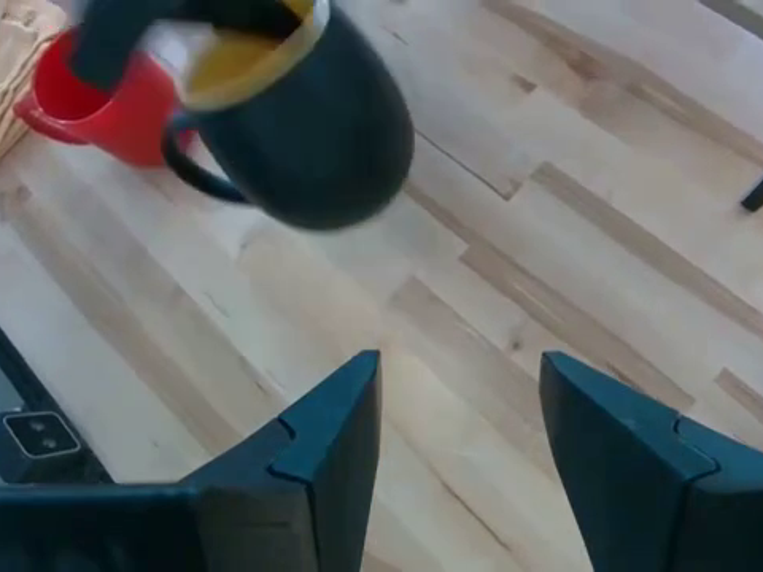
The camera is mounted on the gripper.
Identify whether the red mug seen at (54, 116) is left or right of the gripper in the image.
left
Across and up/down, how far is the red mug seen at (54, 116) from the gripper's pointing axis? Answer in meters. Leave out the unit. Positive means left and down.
(+0.290, -0.038)
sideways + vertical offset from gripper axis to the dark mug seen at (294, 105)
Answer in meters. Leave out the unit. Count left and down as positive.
(+0.067, -0.049)
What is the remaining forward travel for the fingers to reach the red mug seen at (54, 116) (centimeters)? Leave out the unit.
30.8
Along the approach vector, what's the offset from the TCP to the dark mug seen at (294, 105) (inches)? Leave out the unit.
5.5
